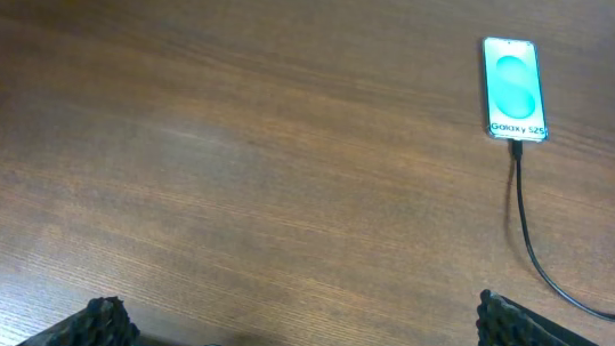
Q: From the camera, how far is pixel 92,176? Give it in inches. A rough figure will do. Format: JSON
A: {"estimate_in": 16}
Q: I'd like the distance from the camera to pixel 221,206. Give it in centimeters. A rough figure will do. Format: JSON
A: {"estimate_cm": 40}
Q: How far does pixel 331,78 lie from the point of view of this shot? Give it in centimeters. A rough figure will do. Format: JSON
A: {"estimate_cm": 47}
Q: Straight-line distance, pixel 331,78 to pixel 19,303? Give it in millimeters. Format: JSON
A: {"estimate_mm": 415}
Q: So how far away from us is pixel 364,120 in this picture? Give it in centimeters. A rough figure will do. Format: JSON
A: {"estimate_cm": 45}
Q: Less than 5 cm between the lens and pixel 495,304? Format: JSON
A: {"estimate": false}
